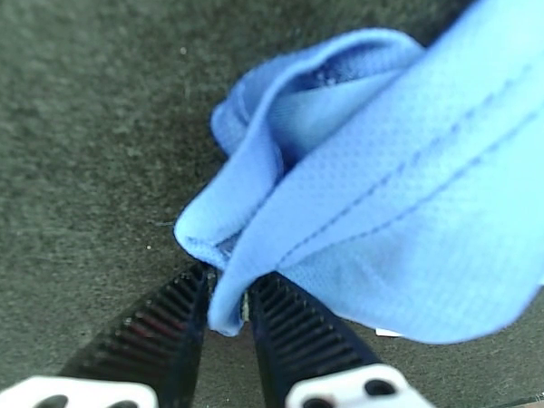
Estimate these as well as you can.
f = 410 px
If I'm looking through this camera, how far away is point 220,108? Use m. Approx. 0.09 m.
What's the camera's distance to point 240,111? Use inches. Approx. 4 in.
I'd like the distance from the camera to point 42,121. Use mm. Approx. 94 mm.
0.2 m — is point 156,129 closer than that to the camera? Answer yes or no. Yes.
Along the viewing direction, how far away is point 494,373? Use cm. Approx. 19 cm.
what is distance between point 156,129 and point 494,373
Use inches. Approx. 7 in.
